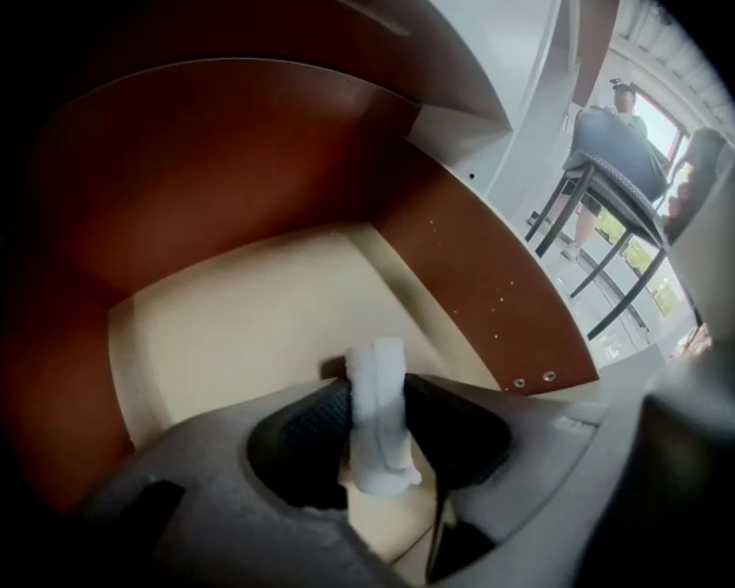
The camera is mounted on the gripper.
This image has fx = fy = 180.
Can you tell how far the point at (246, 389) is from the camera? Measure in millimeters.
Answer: 89 mm.
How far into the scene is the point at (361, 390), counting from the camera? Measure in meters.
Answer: 0.092 m.
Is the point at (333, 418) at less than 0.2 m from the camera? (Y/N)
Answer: Y.
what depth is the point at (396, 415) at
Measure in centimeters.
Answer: 9.0 cm.
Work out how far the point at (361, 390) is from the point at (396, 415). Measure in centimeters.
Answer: 2.6 cm.
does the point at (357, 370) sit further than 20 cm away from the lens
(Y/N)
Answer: N.
